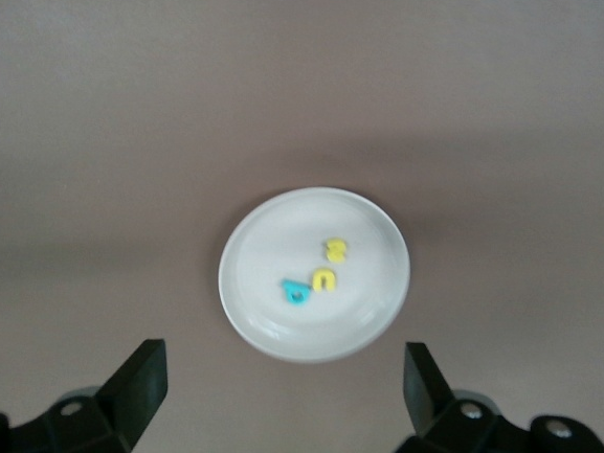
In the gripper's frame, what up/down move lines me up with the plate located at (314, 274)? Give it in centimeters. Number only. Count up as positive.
-5
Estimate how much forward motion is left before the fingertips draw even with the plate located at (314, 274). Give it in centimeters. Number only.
27
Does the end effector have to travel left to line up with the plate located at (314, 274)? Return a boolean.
false
